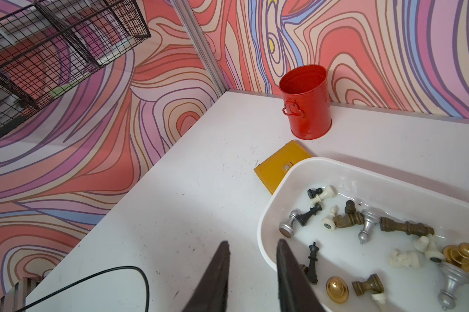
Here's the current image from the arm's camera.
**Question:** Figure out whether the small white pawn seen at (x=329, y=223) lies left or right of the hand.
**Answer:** right

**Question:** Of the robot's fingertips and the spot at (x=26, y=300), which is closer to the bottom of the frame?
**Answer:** the spot at (x=26, y=300)

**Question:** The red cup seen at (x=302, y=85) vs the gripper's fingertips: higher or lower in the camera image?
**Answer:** higher

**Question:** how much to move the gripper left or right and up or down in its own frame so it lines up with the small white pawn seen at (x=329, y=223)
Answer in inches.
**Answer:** right 4.4 inches, then down 5.8 inches

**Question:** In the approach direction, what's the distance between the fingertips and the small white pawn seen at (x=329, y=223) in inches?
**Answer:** 5.7 inches

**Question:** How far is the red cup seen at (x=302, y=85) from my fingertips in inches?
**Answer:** 15.6 inches

